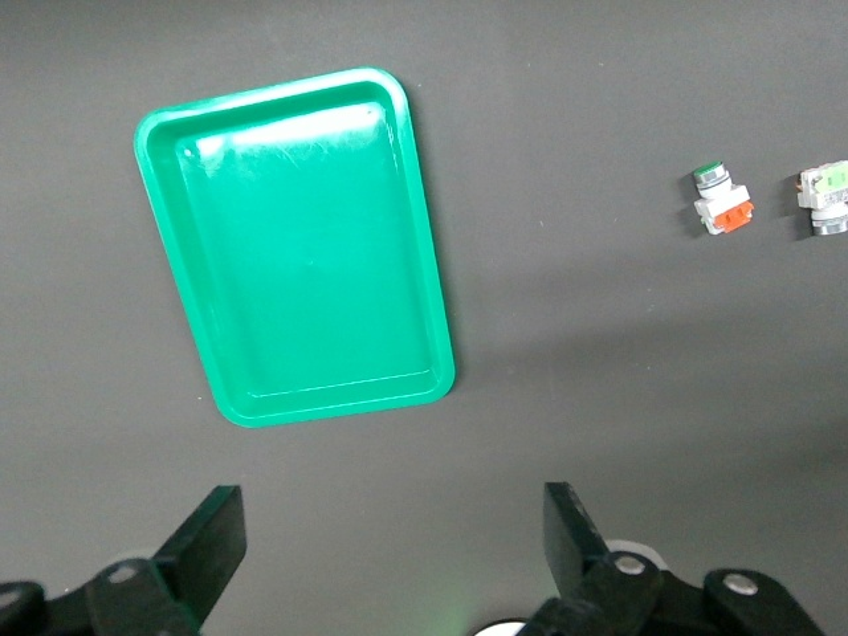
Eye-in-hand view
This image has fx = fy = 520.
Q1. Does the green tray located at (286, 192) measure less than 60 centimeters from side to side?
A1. yes

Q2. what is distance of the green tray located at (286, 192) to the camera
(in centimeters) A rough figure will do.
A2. 52 centimeters

